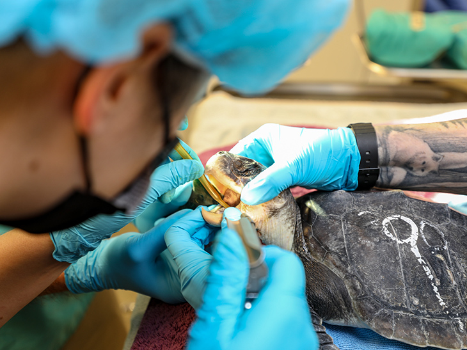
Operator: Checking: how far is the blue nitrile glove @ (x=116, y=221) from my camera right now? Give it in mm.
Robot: I'd say 372 mm.
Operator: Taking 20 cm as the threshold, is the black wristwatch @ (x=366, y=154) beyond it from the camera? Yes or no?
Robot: Yes
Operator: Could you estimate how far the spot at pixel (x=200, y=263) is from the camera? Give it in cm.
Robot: About 35.2 cm from the camera.
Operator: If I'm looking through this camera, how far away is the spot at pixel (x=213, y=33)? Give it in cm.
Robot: About 21.6 cm from the camera.
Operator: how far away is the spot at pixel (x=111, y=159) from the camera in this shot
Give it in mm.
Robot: 243 mm.
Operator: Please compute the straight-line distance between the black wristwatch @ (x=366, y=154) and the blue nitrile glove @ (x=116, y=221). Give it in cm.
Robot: Straight line: 25.0 cm.
